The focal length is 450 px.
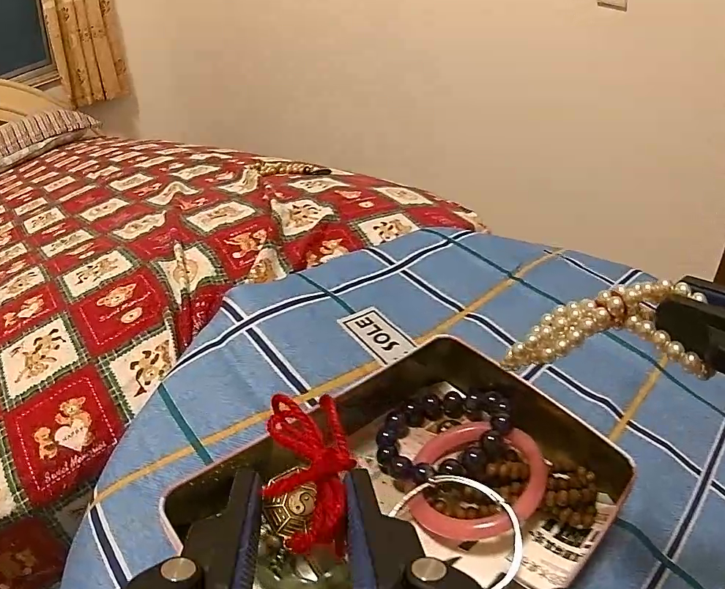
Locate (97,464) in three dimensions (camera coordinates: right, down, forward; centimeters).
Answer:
(-19.0, 11.9, 26.8)

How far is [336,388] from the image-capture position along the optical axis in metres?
0.288

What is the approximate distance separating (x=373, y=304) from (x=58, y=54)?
206.7 centimetres

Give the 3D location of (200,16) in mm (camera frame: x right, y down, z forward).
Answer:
(-731, -1433, 1845)

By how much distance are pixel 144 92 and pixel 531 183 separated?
185.8 centimetres

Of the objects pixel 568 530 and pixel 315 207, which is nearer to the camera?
pixel 568 530

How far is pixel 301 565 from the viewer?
0.159 meters

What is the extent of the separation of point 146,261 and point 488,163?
1.180 meters

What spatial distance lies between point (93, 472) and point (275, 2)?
187.0cm

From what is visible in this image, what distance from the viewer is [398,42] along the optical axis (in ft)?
4.420

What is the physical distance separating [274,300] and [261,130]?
1841 millimetres

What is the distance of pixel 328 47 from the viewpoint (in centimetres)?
152.8

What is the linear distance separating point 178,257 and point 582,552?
419 mm

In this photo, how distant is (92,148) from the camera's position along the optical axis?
1211 mm

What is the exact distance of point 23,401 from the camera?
28.1cm

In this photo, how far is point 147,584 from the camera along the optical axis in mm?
60

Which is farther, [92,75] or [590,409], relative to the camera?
[92,75]

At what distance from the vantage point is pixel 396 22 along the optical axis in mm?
1315

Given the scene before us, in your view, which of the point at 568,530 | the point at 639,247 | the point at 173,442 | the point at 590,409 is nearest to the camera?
the point at 568,530

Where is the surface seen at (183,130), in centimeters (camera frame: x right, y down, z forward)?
(-93.0, -92.5, 220.7)

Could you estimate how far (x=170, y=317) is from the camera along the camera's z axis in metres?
0.361

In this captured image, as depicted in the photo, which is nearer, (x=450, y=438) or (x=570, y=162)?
(x=450, y=438)

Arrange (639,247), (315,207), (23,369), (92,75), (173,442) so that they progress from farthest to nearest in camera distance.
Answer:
(92,75)
(639,247)
(315,207)
(23,369)
(173,442)
